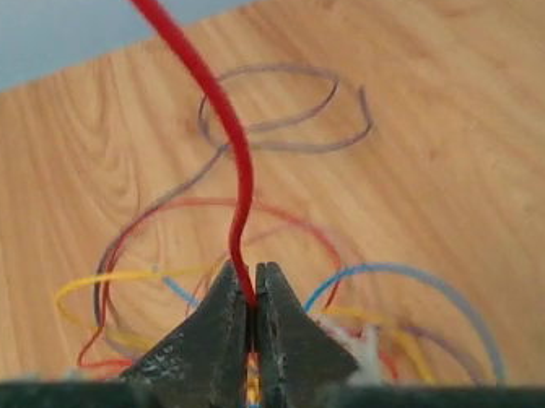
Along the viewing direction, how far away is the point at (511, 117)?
Around 35.8 centimeters
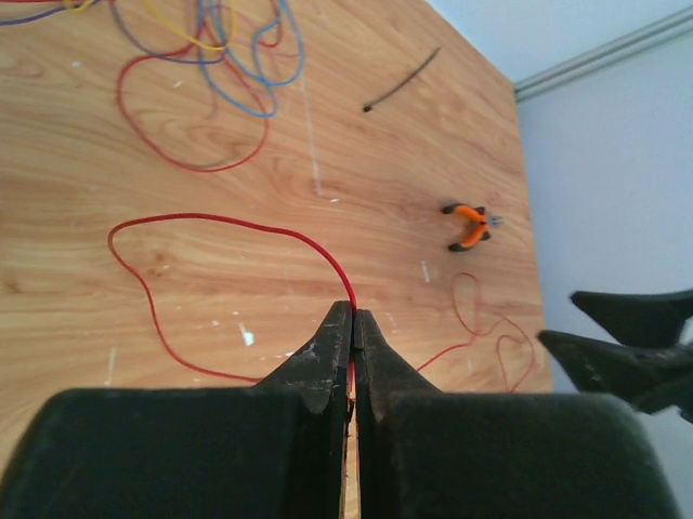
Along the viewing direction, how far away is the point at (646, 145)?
Around 74.1 centimeters
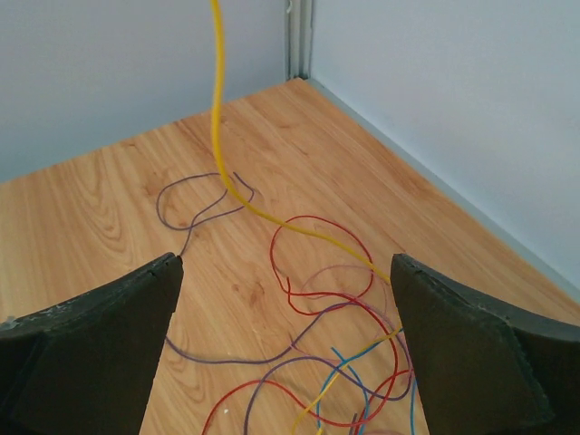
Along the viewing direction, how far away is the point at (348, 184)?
Around 41.1 centimeters
